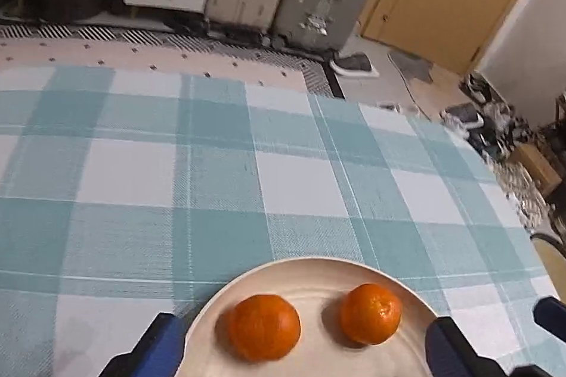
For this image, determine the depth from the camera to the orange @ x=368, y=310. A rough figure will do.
About 0.24 m
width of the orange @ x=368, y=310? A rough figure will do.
About 0.04 m
